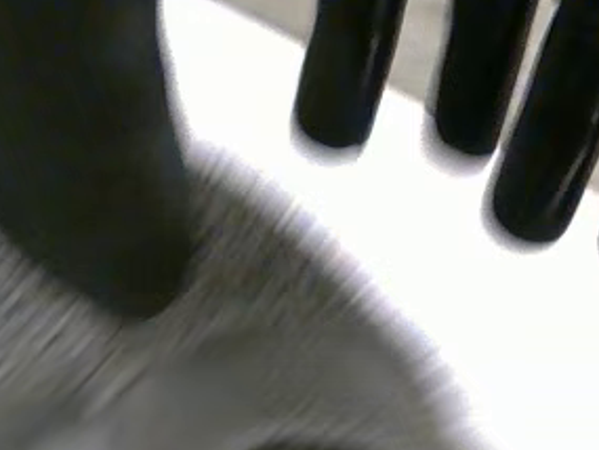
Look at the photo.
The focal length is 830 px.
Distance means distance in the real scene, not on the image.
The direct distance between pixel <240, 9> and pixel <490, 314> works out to 35 cm.
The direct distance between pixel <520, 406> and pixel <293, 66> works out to 32 cm.
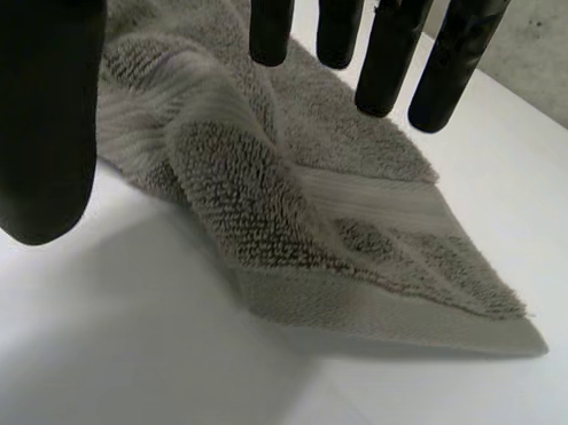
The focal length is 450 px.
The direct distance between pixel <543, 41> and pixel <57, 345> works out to 61 cm.
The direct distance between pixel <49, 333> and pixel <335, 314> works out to 9 cm.
